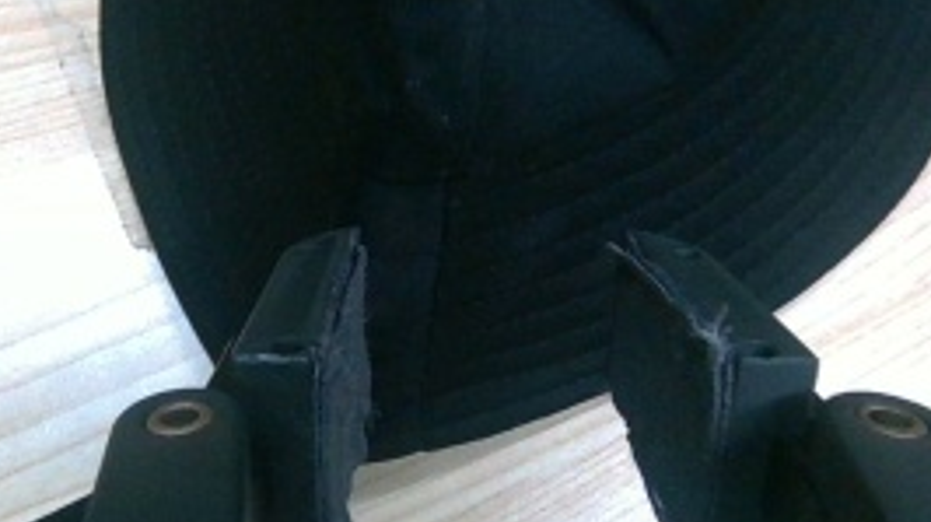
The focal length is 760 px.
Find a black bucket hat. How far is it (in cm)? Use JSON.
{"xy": [498, 54], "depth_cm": 13.8}
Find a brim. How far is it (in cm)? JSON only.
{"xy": [761, 162], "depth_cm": 18.5}
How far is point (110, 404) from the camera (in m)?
0.180
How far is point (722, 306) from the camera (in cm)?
8.3
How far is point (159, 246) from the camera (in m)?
0.188
